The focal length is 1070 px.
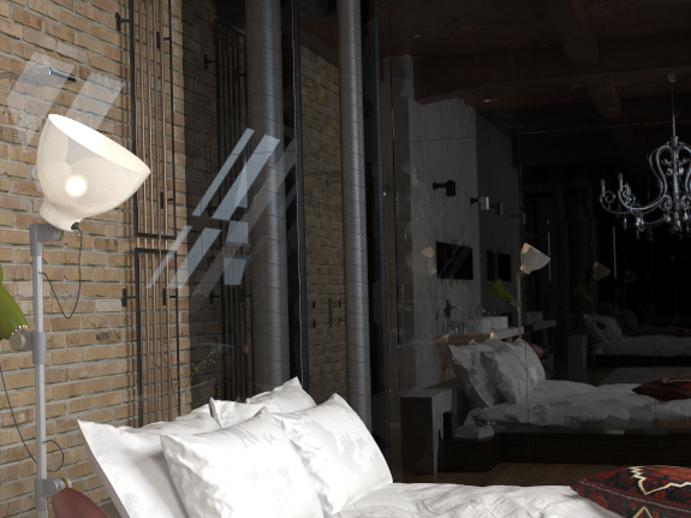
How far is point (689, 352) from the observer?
546 cm

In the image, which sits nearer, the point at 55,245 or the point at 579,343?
the point at 55,245

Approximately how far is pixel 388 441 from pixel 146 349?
2520mm

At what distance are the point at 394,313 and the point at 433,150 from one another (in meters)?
0.93

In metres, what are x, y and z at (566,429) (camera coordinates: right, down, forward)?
(1.17, 0.91, 5.64)

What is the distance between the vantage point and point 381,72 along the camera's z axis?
19.7 feet

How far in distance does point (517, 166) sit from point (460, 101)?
481 millimetres

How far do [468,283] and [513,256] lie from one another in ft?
0.94

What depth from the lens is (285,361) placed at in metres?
4.96

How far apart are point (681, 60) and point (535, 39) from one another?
2.52ft

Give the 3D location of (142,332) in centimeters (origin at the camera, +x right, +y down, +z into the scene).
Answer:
(-70, 25, 369)

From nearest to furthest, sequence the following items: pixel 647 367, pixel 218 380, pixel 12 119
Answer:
pixel 12 119, pixel 218 380, pixel 647 367

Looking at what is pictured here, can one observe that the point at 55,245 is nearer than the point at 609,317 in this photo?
Yes

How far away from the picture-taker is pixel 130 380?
3603 mm

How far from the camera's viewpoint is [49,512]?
313 cm

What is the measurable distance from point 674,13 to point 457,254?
1681 millimetres

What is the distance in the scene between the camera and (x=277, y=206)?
4937 millimetres

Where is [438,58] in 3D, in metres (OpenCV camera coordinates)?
(0.51, -1.11, 5.91)

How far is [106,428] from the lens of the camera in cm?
301

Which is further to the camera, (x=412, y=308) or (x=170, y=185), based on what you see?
(x=412, y=308)

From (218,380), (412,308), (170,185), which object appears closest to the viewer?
(170,185)

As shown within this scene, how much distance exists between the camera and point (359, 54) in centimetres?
585

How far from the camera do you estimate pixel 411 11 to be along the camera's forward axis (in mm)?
5968
